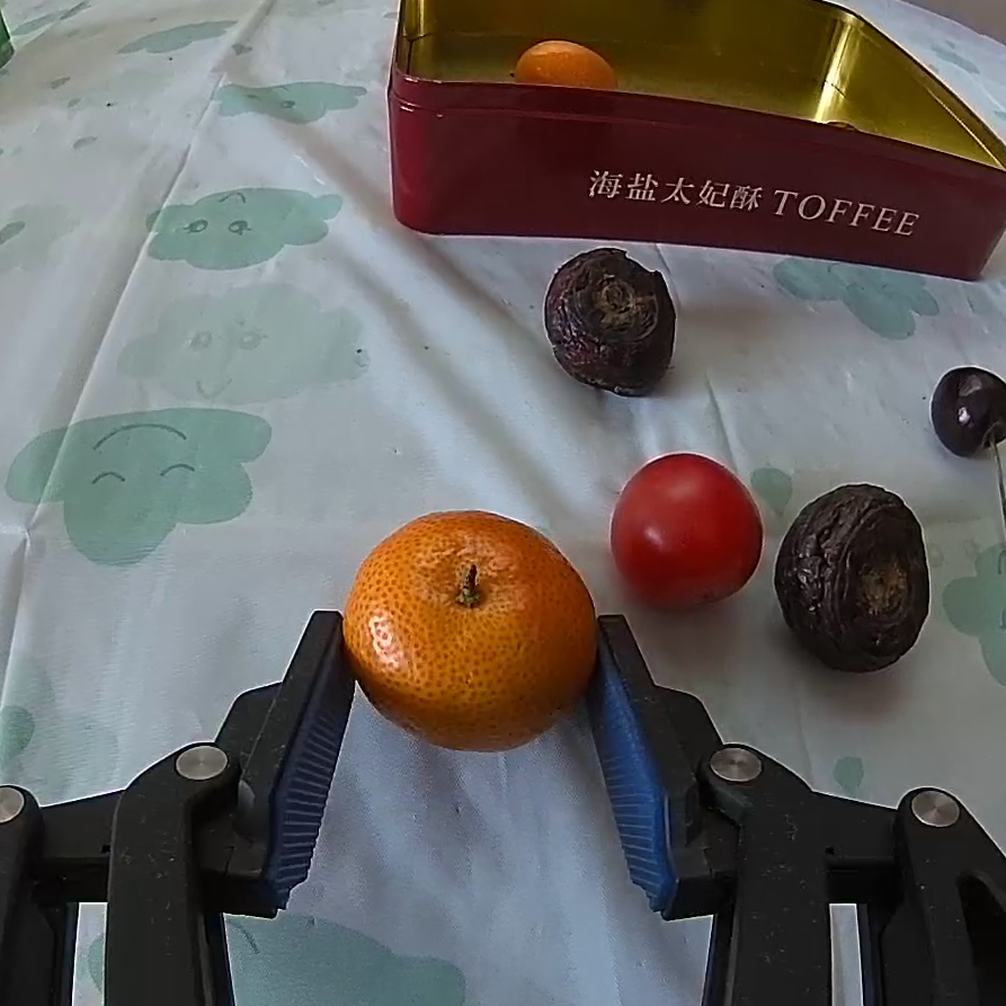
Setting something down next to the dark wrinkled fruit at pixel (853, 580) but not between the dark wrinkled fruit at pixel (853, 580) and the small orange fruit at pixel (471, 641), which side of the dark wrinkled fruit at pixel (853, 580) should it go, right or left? right
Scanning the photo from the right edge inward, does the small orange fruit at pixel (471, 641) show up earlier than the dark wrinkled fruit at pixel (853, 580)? no
